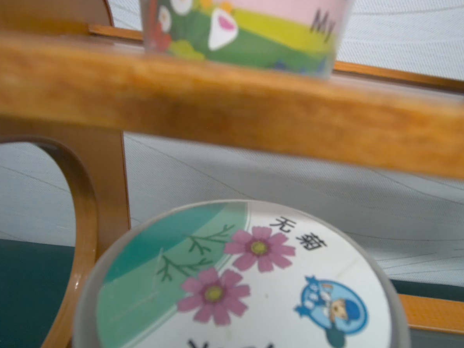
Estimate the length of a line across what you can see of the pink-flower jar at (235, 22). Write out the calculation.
True size ≈ 4.7 cm
Endpoints: (142, 22), (345, 22)
Size in pixels = 345 - 142 = 203 px
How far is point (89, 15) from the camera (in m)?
0.104
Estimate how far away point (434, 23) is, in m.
0.286
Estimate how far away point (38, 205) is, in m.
0.388
